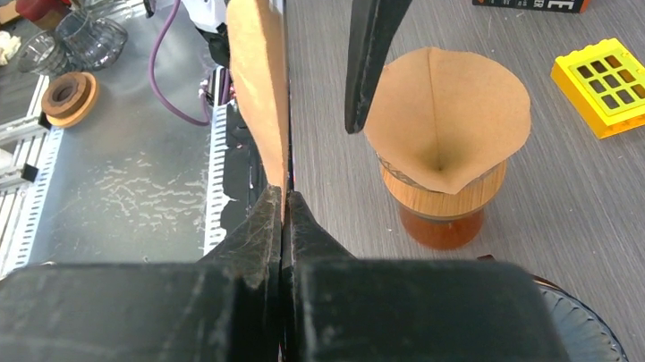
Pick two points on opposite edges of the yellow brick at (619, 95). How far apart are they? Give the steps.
Physical span: about 10.2 cm
Edges: (583, 49), (642, 125)
Span in pixels = sqrt((642 - 583)^2 + (125 - 49)^2) = 96 px
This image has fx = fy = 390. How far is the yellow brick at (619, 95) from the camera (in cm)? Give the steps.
Distance from the camera = focal length * physical span / span in pixels = 390 * 10.2 / 96 = 41.4 cm
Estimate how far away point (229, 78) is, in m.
0.661
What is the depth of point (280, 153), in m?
0.131
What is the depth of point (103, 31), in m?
0.763
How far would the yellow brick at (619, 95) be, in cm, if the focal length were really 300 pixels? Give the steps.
Distance from the camera = focal length * physical span / span in pixels = 300 * 10.2 / 96 = 31.9 cm
